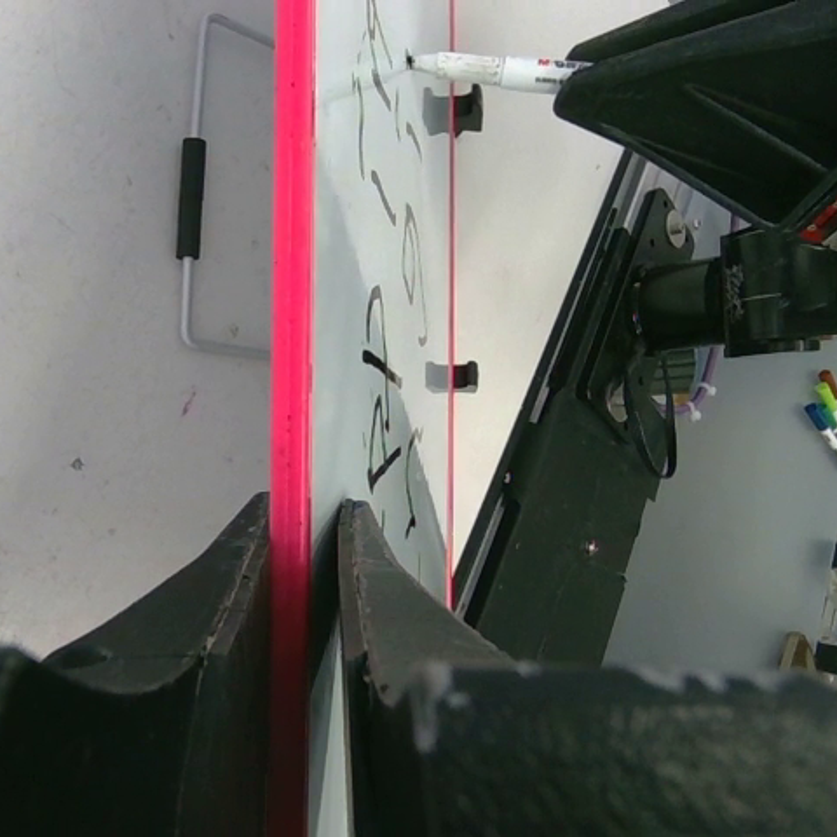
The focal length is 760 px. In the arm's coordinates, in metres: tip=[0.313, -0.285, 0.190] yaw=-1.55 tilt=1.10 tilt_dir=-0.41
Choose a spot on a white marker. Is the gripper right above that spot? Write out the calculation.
White marker: at (517, 74)
Where the gripper would land: (30, 490)
Gap right in the picture ~ 0.097 m
Gap up in the picture ~ 0.132 m
Picture right, in the arm's axes = (cos(yaw), sin(yaw)) = (cos(-1.55), sin(-1.55)) = (0.021, -1.000)
Picture up, in the arm's axes = (-sin(yaw), cos(yaw)) = (1.000, 0.021)
Move = gap right * picture right + gap up * picture up = 0.097 * (0.021, -1.000) + 0.132 * (1.000, 0.021) = (0.134, -0.094) m
Goal = tip + move = (0.313, -0.285) + (0.134, -0.094) = (0.447, -0.379) m
Length of the move = sqrt(0.134**2 + (-0.094)**2) = 0.164 m
Lined up (within 0.02 m)? 0.164 >= 0.02, so no
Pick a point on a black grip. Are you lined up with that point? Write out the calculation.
Black grip: at (194, 147)
Where the gripper would land: (30, 490)
Gap right in the picture ~ 0.065 m
Gap up in the picture ~ 0.152 m
Picture right, in the arm's axes = (cos(yaw), sin(yaw)) = (cos(-1.55), sin(-1.55)) = (0.021, -1.000)
Picture up, in the arm's axes = (-sin(yaw), cos(yaw)) = (1.000, 0.021)
Move = gap right * picture right + gap up * picture up = 0.065 * (0.021, -1.000) + 0.152 * (1.000, 0.021) = (0.153, -0.062) m
Goal = tip + move = (0.313, -0.285) + (0.153, -0.062) = (0.466, -0.347) m
Length of the move = sqrt(0.153**2 + (-0.062)**2) = 0.165 m
Lined up (within 0.02 m)? 0.165 >= 0.02, so no
